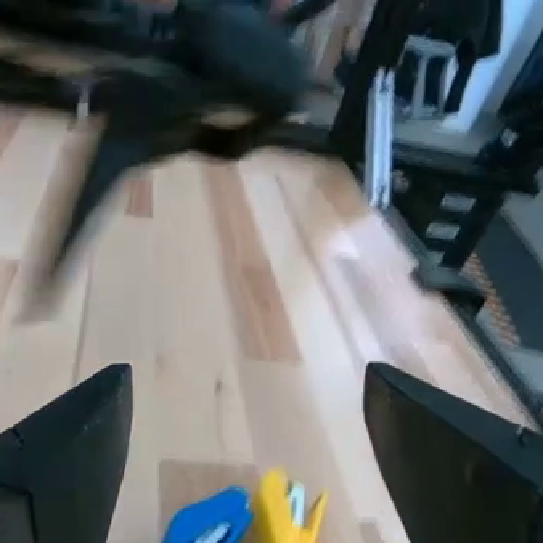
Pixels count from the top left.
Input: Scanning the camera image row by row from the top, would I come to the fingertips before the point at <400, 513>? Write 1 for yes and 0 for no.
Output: 1
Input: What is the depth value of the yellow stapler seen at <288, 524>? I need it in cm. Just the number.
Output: 20.6
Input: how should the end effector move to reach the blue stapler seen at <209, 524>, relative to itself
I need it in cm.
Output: 0.8 left / 9.6 down / 6.1 forward
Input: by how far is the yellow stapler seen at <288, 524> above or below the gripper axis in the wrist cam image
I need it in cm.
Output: 10.1 down
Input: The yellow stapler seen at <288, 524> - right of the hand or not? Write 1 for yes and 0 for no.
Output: 1
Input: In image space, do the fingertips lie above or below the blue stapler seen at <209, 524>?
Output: above
